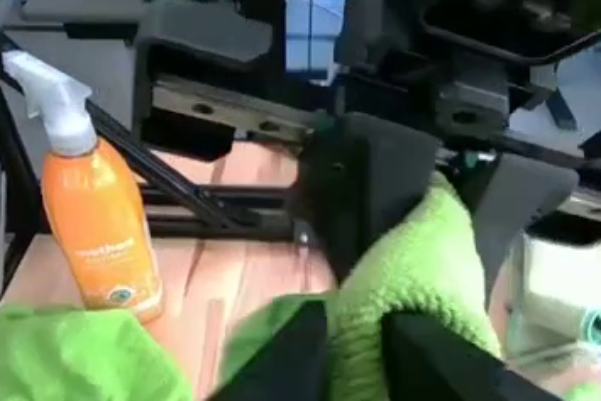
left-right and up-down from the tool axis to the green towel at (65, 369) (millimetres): left 218 and down 218
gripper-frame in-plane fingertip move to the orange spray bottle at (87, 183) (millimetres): left 187 and down 63
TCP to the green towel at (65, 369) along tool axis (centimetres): 29.3
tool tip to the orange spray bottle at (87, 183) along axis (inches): 12.6
